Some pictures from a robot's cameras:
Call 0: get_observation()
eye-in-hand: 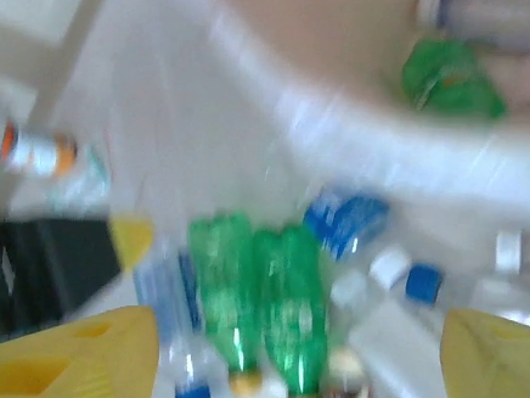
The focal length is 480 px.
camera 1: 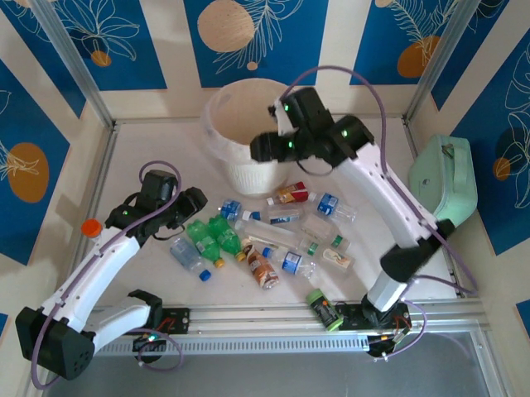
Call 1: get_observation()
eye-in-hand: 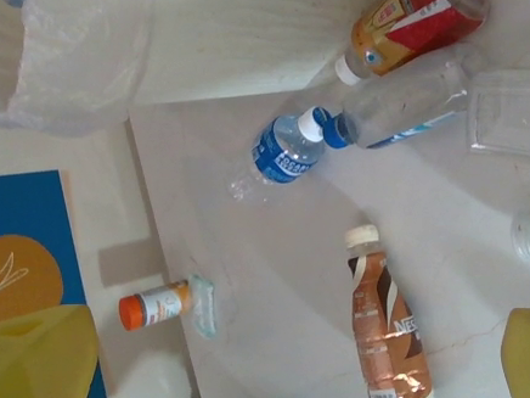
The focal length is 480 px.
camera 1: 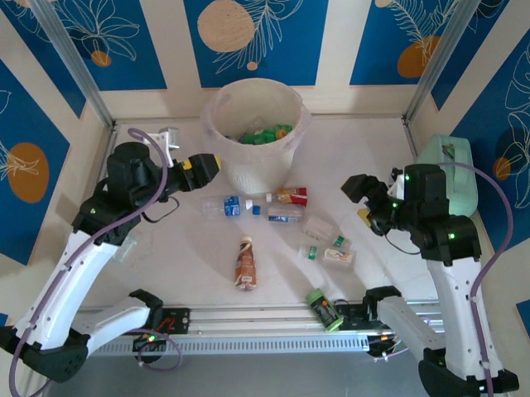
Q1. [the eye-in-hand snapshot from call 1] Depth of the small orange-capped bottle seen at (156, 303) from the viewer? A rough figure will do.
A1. Maybe 743 millimeters.

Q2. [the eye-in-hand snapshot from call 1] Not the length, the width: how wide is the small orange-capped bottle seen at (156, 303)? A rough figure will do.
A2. 51 millimeters wide.

